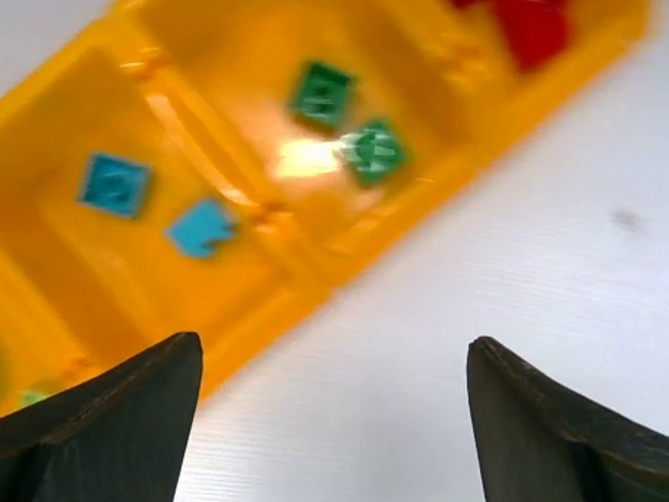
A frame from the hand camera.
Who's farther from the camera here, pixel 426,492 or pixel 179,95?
Pixel 426,492
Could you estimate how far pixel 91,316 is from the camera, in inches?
12.3 inches
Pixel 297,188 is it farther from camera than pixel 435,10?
Yes
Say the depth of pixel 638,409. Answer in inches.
14.3 inches
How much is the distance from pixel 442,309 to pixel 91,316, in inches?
8.1 inches
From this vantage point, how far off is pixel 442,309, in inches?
14.2 inches
